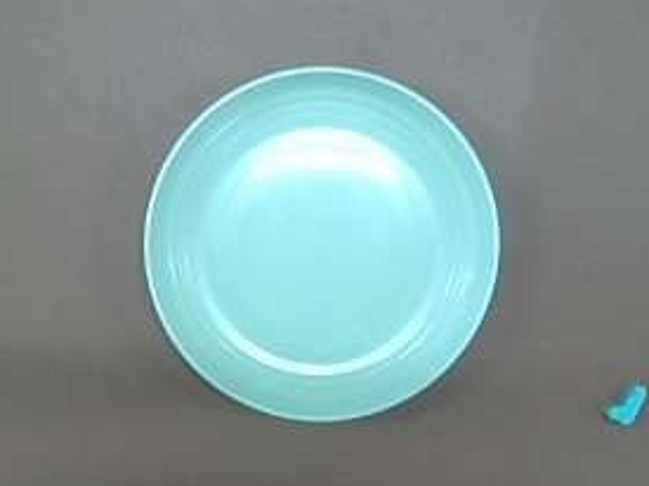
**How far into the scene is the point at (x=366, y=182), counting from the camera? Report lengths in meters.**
0.531 meters.

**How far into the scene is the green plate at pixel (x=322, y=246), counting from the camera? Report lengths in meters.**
0.531 meters.

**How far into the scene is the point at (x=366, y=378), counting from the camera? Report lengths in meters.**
0.528 meters.

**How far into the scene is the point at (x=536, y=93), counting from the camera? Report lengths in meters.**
0.541 meters.

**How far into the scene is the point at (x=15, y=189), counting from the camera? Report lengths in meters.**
0.524 meters.

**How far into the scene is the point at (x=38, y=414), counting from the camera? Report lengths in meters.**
0.530 meters.

